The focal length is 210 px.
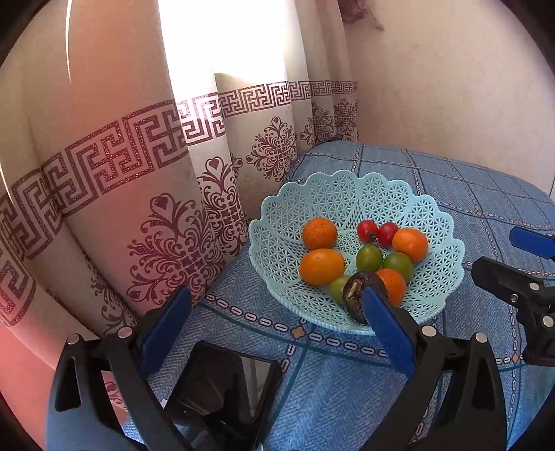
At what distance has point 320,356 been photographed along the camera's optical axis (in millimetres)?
147

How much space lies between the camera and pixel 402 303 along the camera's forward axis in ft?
0.514

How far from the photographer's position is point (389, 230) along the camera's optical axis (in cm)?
21.5

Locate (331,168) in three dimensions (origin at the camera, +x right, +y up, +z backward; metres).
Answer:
(0.110, 0.115, -0.395)

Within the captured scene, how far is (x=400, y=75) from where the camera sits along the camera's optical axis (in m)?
0.721

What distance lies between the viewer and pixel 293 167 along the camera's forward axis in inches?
17.12

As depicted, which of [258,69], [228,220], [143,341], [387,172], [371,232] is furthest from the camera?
[387,172]

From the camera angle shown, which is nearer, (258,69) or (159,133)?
(159,133)

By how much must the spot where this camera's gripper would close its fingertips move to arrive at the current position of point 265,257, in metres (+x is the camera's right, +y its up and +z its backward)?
(-0.009, 0.007, -0.065)

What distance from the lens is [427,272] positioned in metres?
0.170

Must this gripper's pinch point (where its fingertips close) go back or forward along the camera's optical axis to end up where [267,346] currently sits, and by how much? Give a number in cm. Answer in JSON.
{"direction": "forward", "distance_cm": 3.0}

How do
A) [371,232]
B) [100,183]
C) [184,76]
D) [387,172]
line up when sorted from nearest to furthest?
[100,183] < [184,76] < [371,232] < [387,172]

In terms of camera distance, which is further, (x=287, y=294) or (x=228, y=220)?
(x=228, y=220)

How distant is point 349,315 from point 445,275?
0.315 ft

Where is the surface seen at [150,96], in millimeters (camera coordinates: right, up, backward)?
(-89, 93, -112)

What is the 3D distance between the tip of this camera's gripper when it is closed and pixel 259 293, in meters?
0.080

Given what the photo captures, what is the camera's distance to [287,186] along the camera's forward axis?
0.251 meters

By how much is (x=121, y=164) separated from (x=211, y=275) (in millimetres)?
144

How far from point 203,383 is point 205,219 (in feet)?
0.484

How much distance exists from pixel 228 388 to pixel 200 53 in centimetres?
31.0

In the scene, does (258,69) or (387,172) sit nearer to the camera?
(258,69)

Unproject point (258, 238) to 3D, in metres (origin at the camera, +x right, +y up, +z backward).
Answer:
(-0.015, -0.010, -0.204)

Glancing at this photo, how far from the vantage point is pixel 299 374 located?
0.454 ft

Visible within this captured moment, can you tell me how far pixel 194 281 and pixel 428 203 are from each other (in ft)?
0.896

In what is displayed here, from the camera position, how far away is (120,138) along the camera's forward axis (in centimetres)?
11.3

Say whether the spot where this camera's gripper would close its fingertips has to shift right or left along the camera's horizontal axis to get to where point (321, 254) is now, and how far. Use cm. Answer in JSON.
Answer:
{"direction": "right", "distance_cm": 4.2}

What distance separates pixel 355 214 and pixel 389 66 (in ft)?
3.344
